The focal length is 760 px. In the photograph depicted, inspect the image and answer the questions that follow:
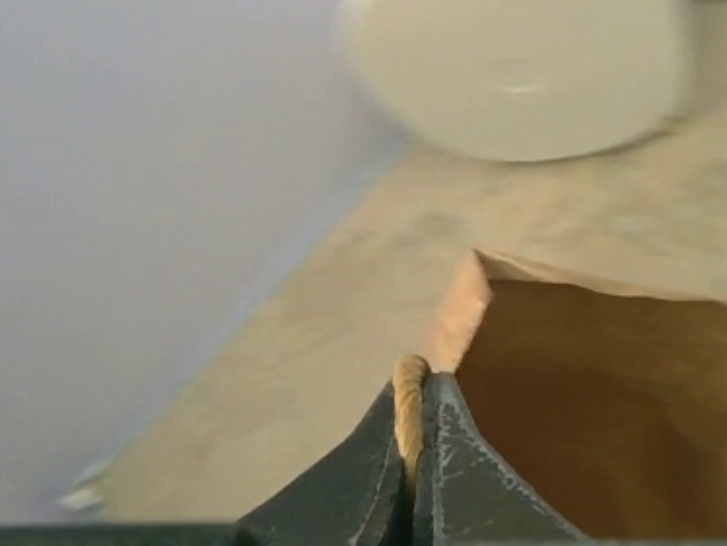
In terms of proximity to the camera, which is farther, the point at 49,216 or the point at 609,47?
the point at 49,216

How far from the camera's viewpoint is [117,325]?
0.72 metres

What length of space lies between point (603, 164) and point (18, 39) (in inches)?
17.22

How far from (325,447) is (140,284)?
221 mm

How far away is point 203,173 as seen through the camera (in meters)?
0.67

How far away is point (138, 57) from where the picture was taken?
22.99 inches

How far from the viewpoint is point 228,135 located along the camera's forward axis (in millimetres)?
656

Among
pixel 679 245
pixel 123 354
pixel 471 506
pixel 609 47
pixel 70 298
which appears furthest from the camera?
pixel 123 354

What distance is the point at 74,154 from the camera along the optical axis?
0.60 m

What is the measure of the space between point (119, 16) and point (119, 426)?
41.1 centimetres

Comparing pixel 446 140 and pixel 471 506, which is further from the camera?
pixel 446 140

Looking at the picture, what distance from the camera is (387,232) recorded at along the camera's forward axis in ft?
2.32

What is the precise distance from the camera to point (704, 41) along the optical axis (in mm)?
588

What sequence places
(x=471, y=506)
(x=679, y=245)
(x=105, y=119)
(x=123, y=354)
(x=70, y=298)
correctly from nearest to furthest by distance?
(x=471, y=506)
(x=679, y=245)
(x=105, y=119)
(x=70, y=298)
(x=123, y=354)

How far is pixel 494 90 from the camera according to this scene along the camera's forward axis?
20.97 inches

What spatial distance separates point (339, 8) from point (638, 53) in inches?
10.63

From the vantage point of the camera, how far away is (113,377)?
2.458 ft

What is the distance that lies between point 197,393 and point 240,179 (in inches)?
8.76

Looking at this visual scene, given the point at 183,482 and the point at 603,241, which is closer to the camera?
the point at 603,241

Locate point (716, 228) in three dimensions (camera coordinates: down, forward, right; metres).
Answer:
(-0.032, 0.522, 0.257)

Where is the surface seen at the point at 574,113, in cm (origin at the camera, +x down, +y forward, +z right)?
(-11.8, 54.1, 15.5)

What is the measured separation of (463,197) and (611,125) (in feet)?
0.53

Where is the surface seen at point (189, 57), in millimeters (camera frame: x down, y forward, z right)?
(-166, 601, -132)
